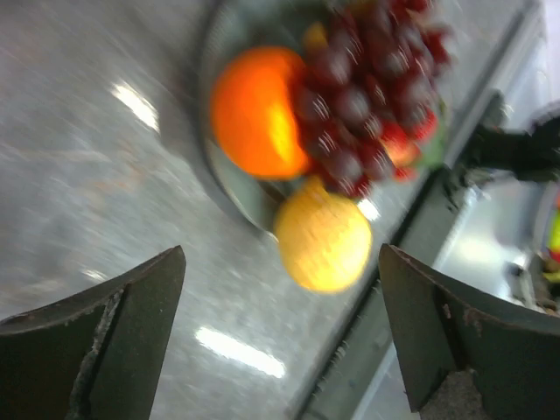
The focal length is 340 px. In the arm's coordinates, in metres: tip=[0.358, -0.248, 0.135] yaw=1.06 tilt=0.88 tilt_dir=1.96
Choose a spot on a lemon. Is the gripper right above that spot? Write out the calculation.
Lemon: pixel (321, 229)
Where the gripper would land: (176, 205)
Offset right in the picture ≈ 0.074 m
Offset up in the picture ≈ -0.016 m
Picture right, in the arm's axes = (cos(yaw), sin(yaw)) = (cos(1.06), sin(1.06)) = (0.489, 0.872)
Picture up, in the arm's axes = (-sin(yaw), cos(yaw)) = (-0.872, 0.489)
Move = offset right × picture right + offset up × picture up = 0.074 × (0.489, 0.872) + (-0.016) × (-0.872, 0.489) = (0.050, 0.057) m
Target = tip + move = (0.358, -0.248) + (0.050, 0.057) = (0.408, -0.191) m
Distance to move = √(0.050² + 0.057²) = 0.076 m
Lined up (within 0.02 m)? 0.076 ≥ 0.02, so no
